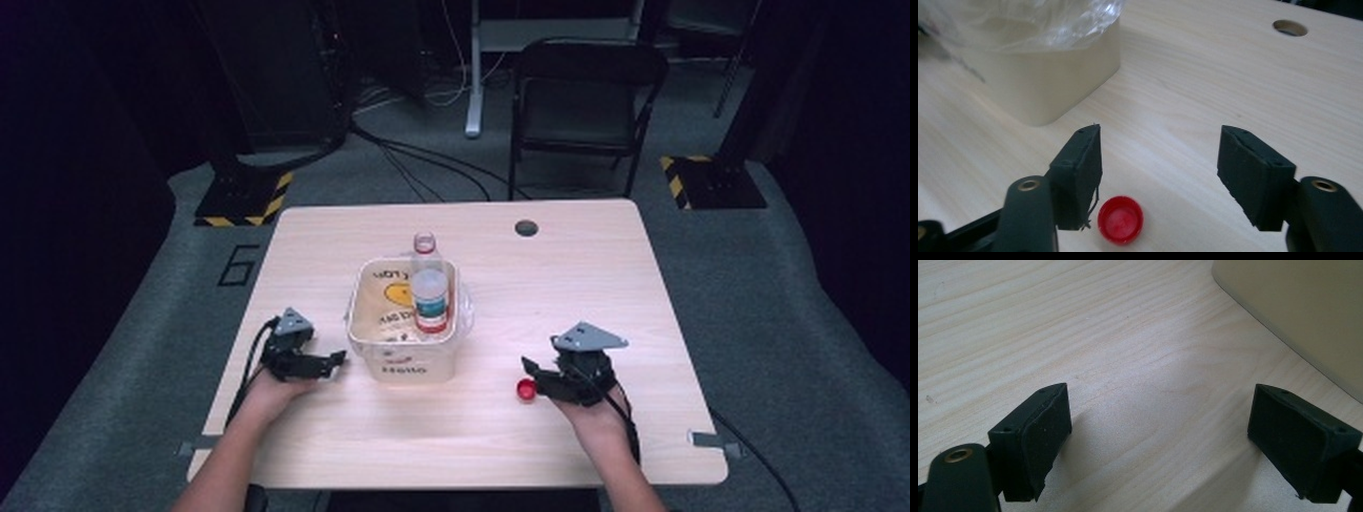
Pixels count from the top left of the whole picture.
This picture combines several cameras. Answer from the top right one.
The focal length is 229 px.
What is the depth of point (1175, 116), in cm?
23.6
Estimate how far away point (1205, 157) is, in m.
0.20
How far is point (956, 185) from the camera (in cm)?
19.0
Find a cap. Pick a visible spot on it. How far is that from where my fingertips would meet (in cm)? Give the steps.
Where the fingertips would meet: pixel (1158, 139), depth ≈ 11.2 cm
Cap: pixel (1121, 220), depth ≈ 16.9 cm
Ahead = object depth - fingertip depth = 16.9 - 11.2 = 5.7 cm
Right of the fingertips ≈ -2.3 cm
Down from the fingertips ≈ 6.3 cm
Total distance = √(ahead² + right² + down²) = √(5.7² + (-2.3)² + 6.3²) = 8.8 cm
